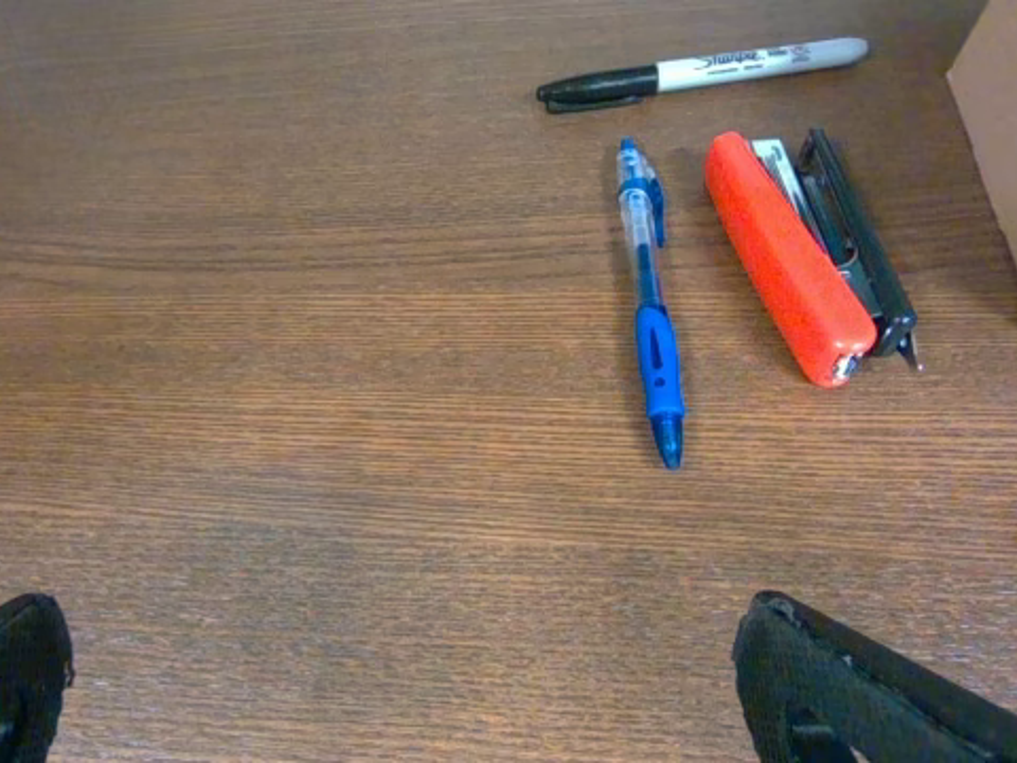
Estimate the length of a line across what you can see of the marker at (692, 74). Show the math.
Real size ≈ 13.6 cm
Endpoints: (542, 100), (867, 44)
Apparent size = √((867 - 542)² + (100 - 44)²) = 330 px
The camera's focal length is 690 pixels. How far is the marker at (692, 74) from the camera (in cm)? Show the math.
Distance = focal length · real size / apparent size = 690 · 13.6 / 330 = 28.4 cm
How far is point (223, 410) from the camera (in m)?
0.247
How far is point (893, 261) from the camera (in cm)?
23.7
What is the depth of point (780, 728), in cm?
8.5
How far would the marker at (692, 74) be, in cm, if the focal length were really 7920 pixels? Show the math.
Distance = focal length · real size / apparent size = 7920 · 13.6 / 330 = 326.4 cm
